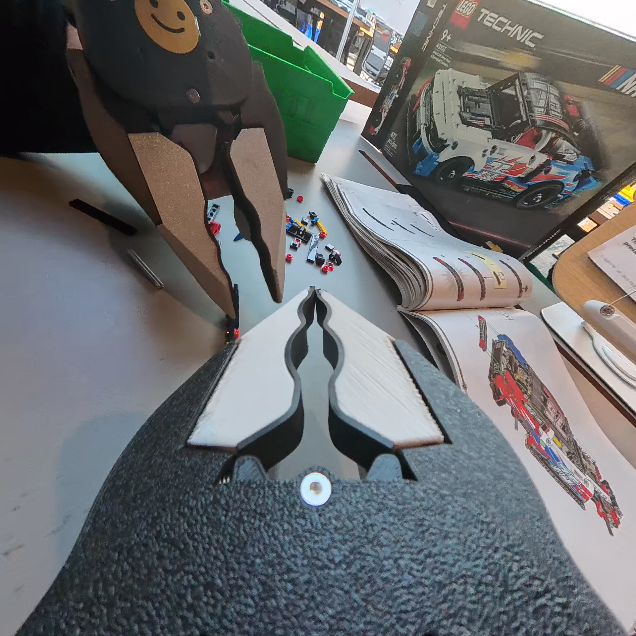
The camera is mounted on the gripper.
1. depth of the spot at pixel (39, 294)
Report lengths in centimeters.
15.7 cm
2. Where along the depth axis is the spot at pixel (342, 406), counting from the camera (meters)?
0.073 m
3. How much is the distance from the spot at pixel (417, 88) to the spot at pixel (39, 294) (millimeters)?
651 mm
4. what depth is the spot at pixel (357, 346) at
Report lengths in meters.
0.094 m
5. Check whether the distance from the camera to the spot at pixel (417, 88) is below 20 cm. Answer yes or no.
no
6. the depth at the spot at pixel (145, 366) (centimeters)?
15.6 cm
